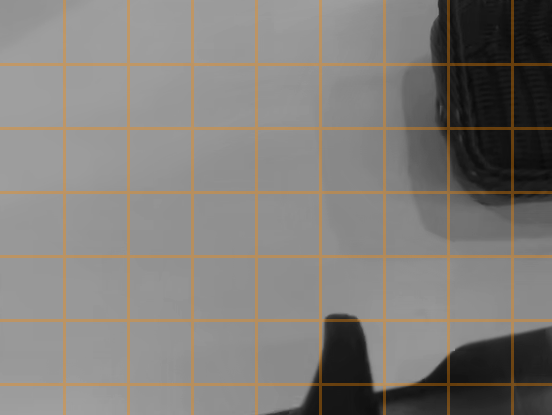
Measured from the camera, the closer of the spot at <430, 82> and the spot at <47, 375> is the spot at <47, 375>.
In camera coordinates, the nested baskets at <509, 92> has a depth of 58.9 centimetres.
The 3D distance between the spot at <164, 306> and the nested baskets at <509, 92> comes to 41.0 centimetres.
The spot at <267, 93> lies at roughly 68.1 centimetres from the camera.
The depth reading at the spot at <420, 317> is 55.6 centimetres.
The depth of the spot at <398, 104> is 66.1 centimetres.
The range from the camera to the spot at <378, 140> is 64.4 centimetres.
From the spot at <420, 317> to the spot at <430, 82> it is 27.7 centimetres.
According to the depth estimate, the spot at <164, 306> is 58.1 centimetres from the camera.
